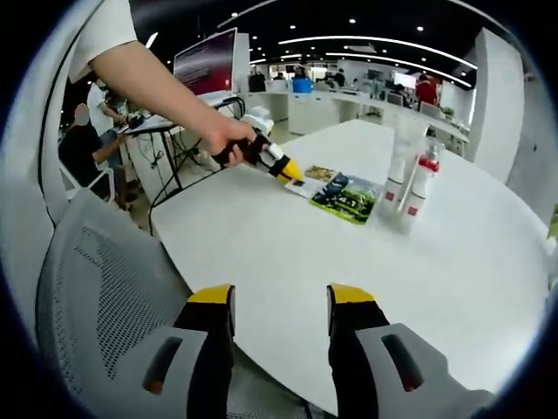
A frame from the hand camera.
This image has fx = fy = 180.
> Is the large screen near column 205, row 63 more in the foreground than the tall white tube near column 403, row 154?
no
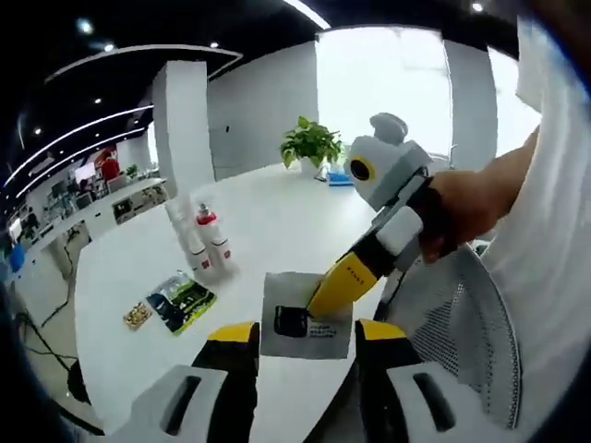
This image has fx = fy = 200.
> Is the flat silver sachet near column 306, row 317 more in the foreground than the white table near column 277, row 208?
yes
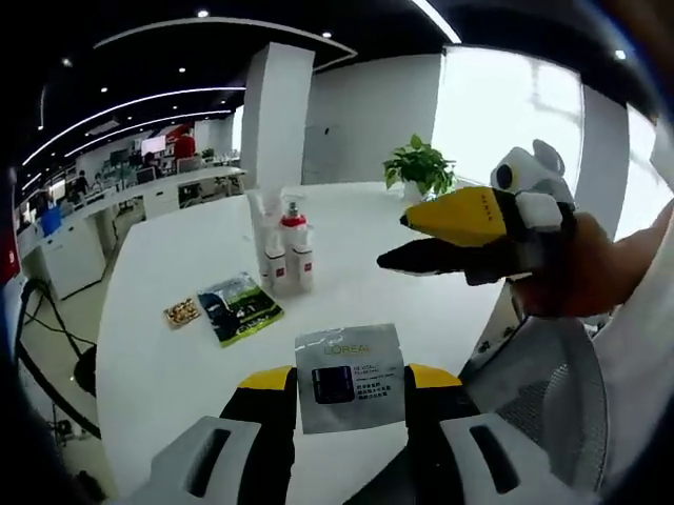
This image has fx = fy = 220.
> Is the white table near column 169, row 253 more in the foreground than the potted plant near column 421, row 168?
yes
